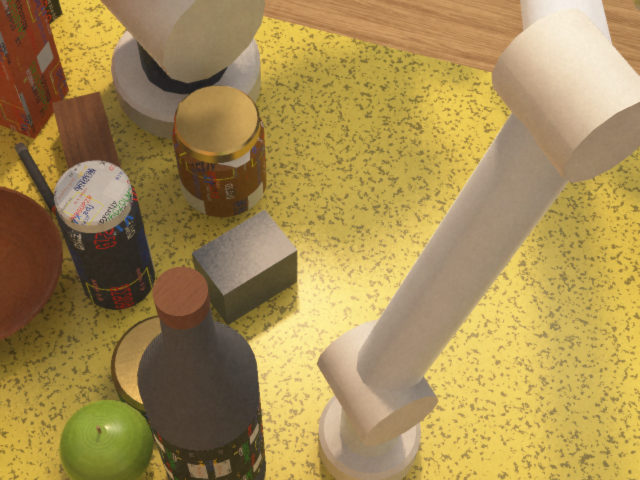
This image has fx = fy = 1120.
The estimated depth of the pen at (36, 176) from the camera is ninety-nine centimetres.
From where the picture was taken, the jar at (220, 151) is about eighty-nine centimetres away.
Of the spot at pixel (598, 20) and the block at (247, 266), the one nearer the lens is the spot at pixel (598, 20).
Relative to the camera, the spot at pixel (217, 118) sits at a depth of ninety-one centimetres.
The distance between the lens and the spot at pixel (104, 150) is ninety-six centimetres.
Comparing the spot at pixel (271, 300) with the spot at pixel (541, 54), the object at greater depth is the spot at pixel (271, 300).
The spot at pixel (175, 142) appears at a camera distance of ninety-two centimetres.
